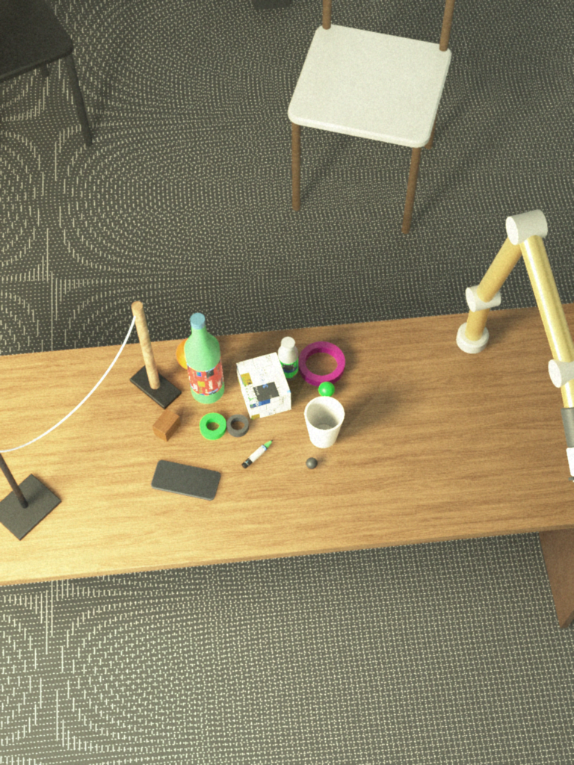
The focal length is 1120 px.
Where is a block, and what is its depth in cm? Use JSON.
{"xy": [167, 425], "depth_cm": 247.0}
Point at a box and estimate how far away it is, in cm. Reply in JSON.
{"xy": [264, 385], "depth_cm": 247.5}
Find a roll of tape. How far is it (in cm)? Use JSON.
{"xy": [239, 432], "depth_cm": 248.6}
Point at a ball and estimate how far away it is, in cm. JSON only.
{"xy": [326, 389], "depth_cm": 252.0}
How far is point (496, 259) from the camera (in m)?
2.25
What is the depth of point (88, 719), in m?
2.97
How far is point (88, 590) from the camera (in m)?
3.14
